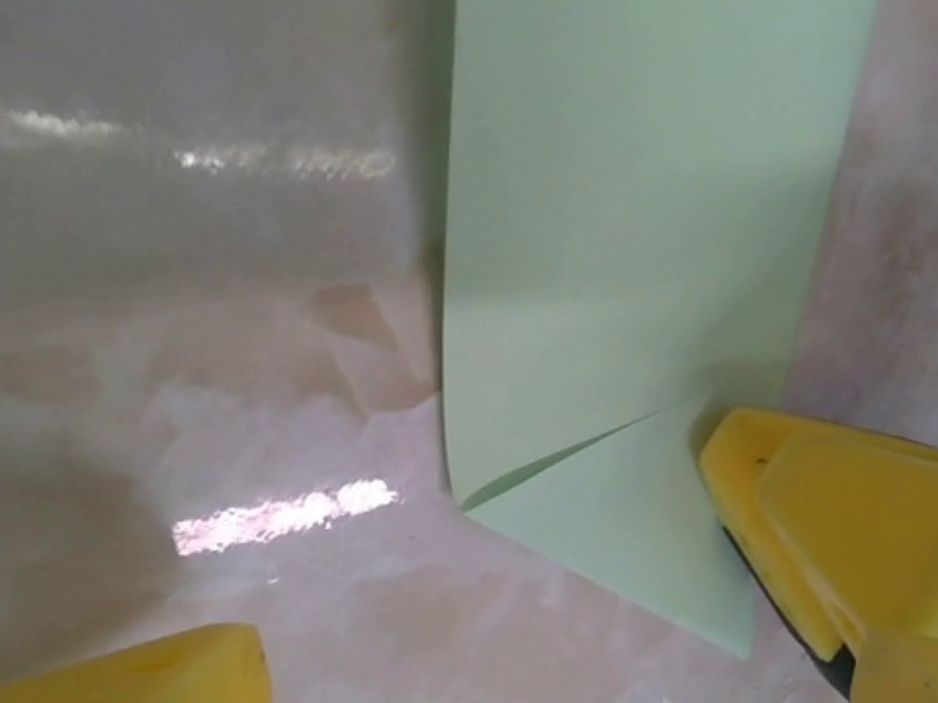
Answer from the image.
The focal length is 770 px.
* **the paper near <657, 61> from gripper fingertips (centimeters):** 9.8
